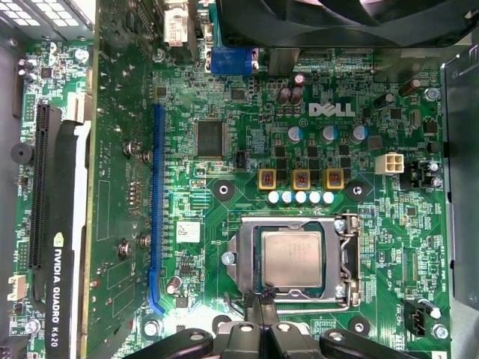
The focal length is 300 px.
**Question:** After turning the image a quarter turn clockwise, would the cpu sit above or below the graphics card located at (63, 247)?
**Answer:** Below

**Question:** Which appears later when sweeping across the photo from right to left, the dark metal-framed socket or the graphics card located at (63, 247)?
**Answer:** The graphics card

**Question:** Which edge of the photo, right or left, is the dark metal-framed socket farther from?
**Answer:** Left

